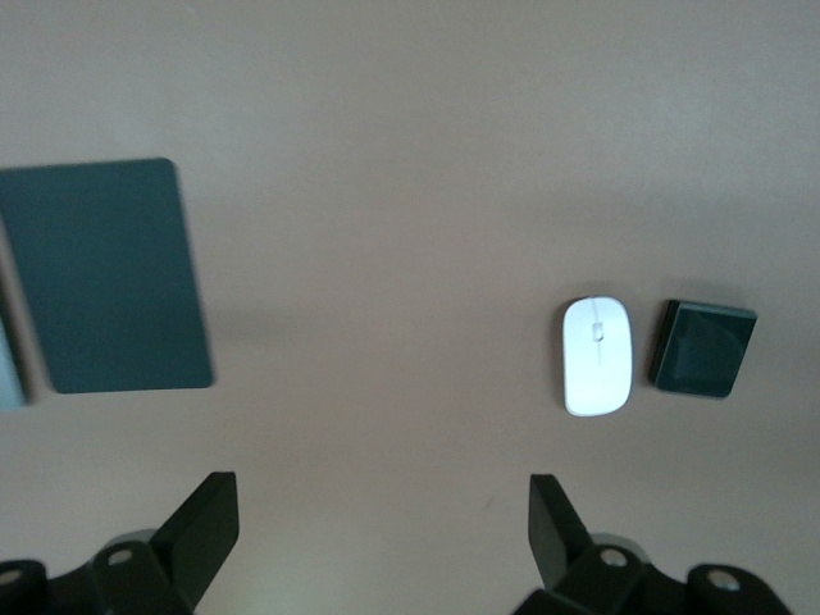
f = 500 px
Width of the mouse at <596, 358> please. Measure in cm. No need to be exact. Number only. 6
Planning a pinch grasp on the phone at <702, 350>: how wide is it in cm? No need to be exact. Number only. 8
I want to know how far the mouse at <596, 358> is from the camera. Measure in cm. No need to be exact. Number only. 43
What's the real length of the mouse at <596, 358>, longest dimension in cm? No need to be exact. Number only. 11
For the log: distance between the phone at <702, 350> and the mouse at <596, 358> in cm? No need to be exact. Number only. 10
